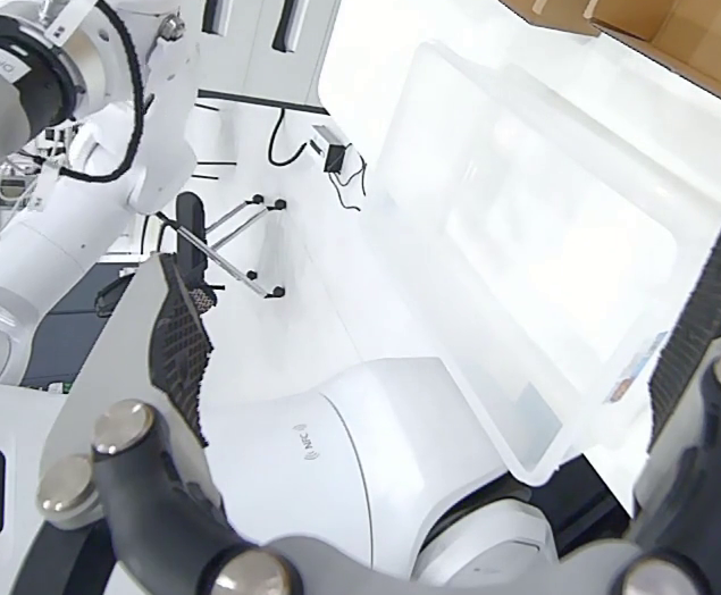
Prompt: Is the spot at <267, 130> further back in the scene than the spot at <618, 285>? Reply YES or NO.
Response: YES

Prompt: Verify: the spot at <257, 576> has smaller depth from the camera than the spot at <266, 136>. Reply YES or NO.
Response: YES

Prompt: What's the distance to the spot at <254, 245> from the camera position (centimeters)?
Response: 381.5 centimeters

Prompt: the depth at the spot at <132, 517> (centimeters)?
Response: 7.5 centimeters

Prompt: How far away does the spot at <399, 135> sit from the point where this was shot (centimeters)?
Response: 47.5 centimeters

